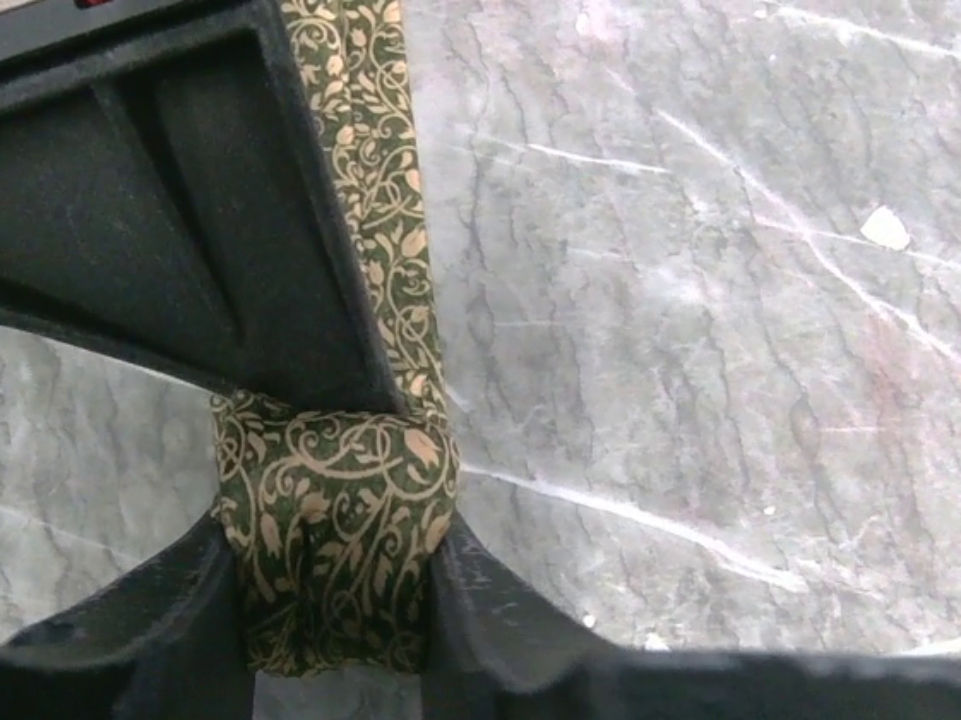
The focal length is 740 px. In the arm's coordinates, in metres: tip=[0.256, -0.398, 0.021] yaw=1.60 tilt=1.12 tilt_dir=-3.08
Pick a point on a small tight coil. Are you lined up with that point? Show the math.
Small tight coil: pixel (338, 515)
Going straight down, the gripper lands at: (349, 502)
Gap right in the image ~ 0.002 m
Gap up in the image ~ -0.006 m
Image right, in the arm's axes = (cos(yaw), sin(yaw)) = (cos(1.60), sin(1.60)) = (-0.029, 1.000)
Image up, in the arm's axes = (-sin(yaw), cos(yaw)) = (-1.000, -0.029)
Move = gap right * image right + gap up * image up = 0.002 * (-0.029, 1.000) + (-0.006) * (-1.000, -0.029) = (0.006, 0.002) m
Target = tip + move = (0.256, -0.398) + (0.006, 0.002) = (0.262, -0.396) m
Distance to move = sqrt(0.006**2 + 0.002**2) = 0.006 m
Lined up (within 0.02 m)? 0.006 < 0.02, so yes
